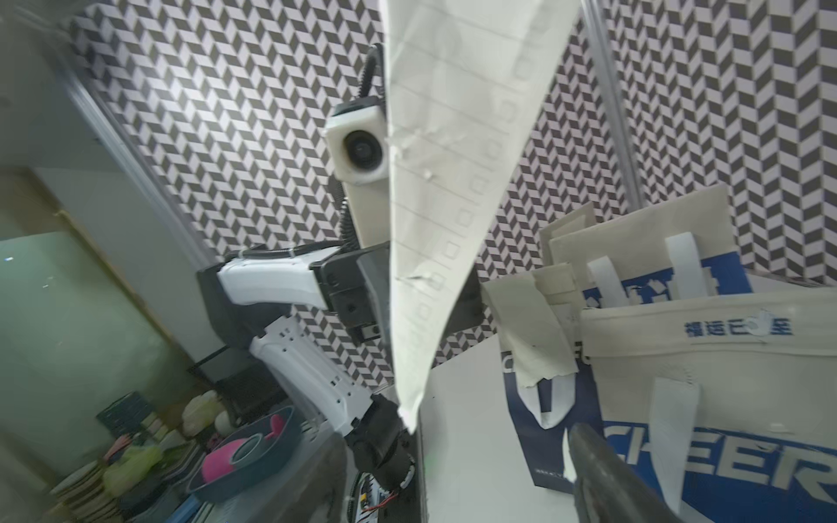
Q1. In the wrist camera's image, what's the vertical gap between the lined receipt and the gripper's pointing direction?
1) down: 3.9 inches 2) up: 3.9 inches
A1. 2

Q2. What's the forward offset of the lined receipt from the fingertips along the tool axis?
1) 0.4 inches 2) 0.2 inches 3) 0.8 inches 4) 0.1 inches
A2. 3

